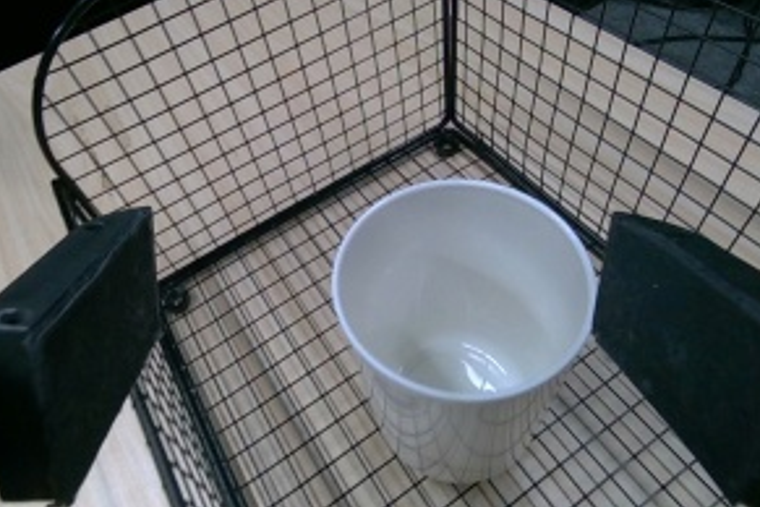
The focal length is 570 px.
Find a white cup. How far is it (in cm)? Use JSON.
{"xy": [466, 280], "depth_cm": 21.4}
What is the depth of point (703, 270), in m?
0.066
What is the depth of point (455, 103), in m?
0.355
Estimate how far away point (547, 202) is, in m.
0.297
